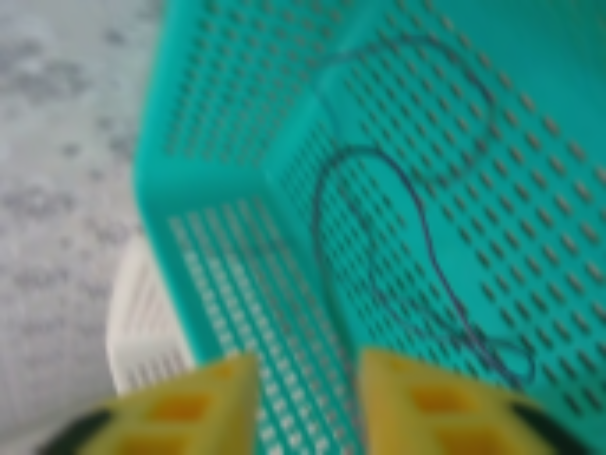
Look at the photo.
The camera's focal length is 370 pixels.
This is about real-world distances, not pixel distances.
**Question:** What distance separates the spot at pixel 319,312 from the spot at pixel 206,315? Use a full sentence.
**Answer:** Measured point to point, the spot at pixel 319,312 and the spot at pixel 206,315 are 8.1cm apart.

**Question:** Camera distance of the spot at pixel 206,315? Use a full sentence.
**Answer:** The depth of the spot at pixel 206,315 is 24.8cm.

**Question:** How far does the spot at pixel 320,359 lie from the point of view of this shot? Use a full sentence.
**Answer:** The distance from the camera to the spot at pixel 320,359 is 25.5cm.

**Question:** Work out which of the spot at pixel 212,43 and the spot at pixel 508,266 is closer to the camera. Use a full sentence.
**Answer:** Comparing the spot at pixel 212,43 with the spot at pixel 508,266, the nearer to the camera is the spot at pixel 508,266.

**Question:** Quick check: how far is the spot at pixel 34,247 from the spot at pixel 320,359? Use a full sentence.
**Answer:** The distance of the spot at pixel 34,247 from the spot at pixel 320,359 is about 26.3cm.

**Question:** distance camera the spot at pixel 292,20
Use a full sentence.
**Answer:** The spot at pixel 292,20 sits 21.6cm from the camera.

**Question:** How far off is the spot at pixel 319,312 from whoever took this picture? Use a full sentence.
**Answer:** Looking through the camera, the spot at pixel 319,312 is about 27.3cm away.

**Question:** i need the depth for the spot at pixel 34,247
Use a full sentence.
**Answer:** The photo places the spot at pixel 34,247 at a depth of 31.6cm.

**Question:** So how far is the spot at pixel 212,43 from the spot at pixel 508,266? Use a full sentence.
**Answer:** The direct distance between the spot at pixel 212,43 and the spot at pixel 508,266 works out to 20.2cm.

